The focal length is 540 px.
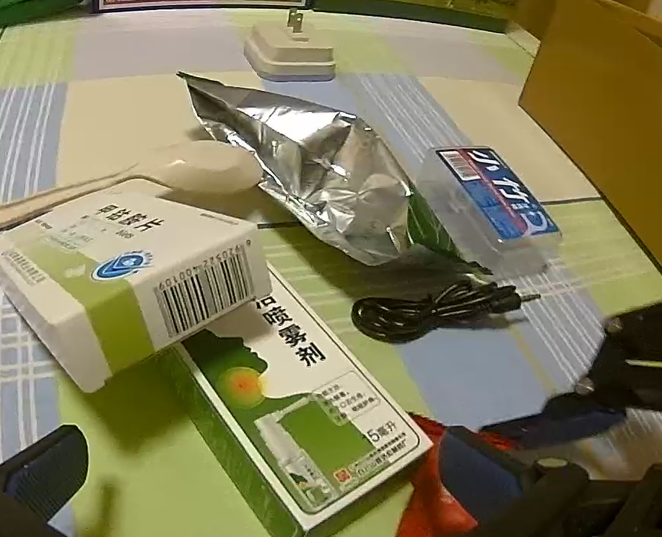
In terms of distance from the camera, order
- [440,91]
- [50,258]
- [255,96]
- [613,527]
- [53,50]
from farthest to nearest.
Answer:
[440,91]
[53,50]
[255,96]
[50,258]
[613,527]

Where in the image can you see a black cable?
[435,308]

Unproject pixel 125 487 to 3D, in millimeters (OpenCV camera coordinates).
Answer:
(-71, 78, 169)

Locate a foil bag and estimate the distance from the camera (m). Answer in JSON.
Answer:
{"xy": [320, 179], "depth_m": 0.263}

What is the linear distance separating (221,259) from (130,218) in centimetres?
4.6

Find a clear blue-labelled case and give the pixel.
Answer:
(493, 207)

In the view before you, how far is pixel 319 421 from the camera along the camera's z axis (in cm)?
17.4

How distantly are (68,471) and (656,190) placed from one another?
1.293 ft

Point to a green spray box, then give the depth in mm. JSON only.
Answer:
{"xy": [298, 409], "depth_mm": 175}

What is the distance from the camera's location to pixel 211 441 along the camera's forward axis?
0.602 ft

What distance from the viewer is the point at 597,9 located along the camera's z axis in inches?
14.06

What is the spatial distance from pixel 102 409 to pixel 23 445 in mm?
35

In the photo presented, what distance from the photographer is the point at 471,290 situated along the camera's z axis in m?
0.260

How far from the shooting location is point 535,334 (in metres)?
0.270

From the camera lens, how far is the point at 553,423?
180mm

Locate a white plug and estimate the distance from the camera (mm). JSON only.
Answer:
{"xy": [291, 52], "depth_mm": 389}

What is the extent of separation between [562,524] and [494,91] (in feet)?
1.553

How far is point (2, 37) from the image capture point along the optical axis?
38.1 centimetres

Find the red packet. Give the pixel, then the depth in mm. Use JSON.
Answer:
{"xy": [428, 510], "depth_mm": 171}

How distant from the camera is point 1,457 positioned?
0.162m

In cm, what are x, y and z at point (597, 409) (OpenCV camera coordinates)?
(9.7, 4.8, 17.2)

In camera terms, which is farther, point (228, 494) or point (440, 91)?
point (440, 91)

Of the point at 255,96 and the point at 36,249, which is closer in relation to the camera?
the point at 36,249
